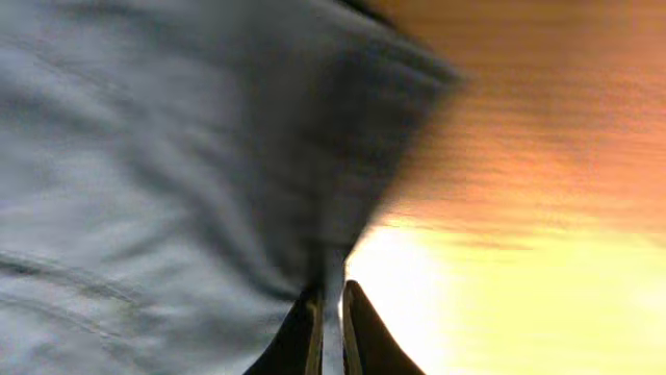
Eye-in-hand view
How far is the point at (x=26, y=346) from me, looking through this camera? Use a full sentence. The point at (x=26, y=346) is at a depth of 13.8 cm.
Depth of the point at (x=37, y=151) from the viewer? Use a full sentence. The point at (x=37, y=151) appears at a camera distance of 10.8 cm.
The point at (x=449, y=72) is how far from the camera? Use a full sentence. From where the picture was taken, the point at (x=449, y=72) is about 9.3 cm away.
